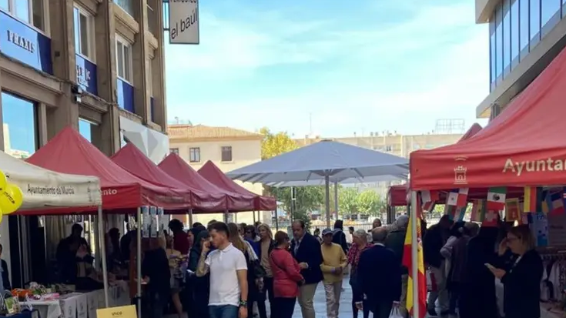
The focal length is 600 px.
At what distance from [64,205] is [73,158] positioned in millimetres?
2690

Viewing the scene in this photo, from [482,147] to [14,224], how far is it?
10676 millimetres

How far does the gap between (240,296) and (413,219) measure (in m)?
2.17

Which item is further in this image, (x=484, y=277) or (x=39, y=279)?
(x=39, y=279)

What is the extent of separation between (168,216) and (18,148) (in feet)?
33.5

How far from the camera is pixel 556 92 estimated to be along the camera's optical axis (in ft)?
18.1

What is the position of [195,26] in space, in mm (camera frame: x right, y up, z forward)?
(-2722, 4102, 18663)

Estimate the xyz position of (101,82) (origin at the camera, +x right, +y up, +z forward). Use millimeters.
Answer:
(-5127, 2167, 16938)

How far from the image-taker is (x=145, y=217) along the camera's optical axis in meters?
18.8

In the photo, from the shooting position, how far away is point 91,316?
30.3ft

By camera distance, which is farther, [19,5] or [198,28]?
[198,28]

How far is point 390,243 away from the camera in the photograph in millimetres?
8576

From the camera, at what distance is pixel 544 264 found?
22.5ft

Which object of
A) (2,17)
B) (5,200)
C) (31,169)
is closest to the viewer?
(5,200)

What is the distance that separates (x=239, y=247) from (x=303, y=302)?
2233 millimetres

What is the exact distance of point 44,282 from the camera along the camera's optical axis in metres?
13.1

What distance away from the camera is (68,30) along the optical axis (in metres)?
14.4

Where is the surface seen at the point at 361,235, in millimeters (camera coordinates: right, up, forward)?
(1196, -1162, 9026)

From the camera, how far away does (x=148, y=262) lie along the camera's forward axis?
9.49 meters

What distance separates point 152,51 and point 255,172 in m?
12.3

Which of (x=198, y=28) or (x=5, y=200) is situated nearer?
(x=5, y=200)

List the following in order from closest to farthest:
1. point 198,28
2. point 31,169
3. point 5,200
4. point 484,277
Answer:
point 5,200 → point 31,169 → point 484,277 → point 198,28

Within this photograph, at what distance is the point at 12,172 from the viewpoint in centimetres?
558
